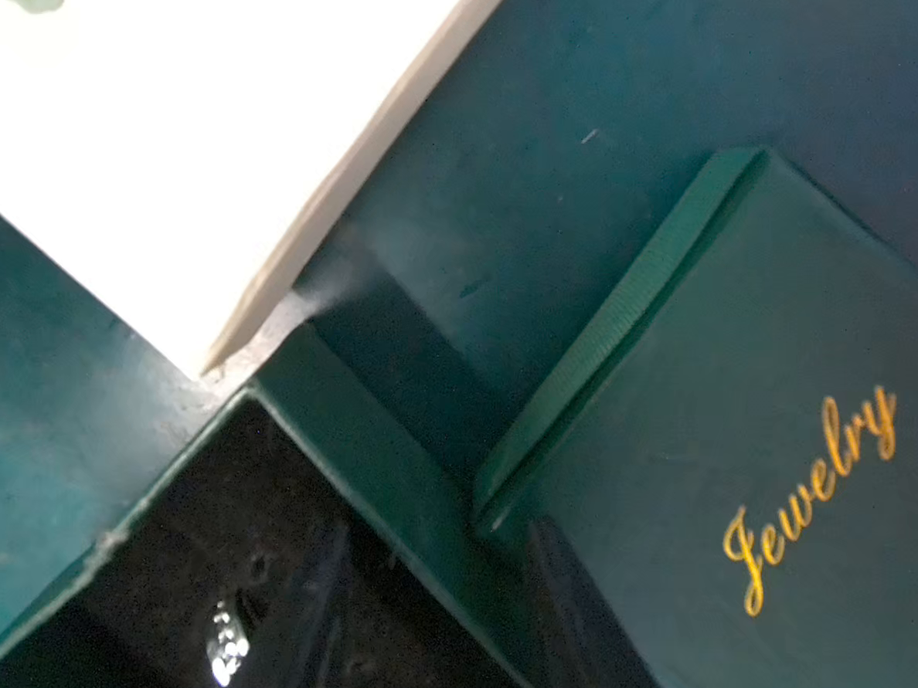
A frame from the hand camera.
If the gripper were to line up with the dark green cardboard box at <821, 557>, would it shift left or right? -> Right.
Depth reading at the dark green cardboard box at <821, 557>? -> About 9.8 centimeters from the camera.
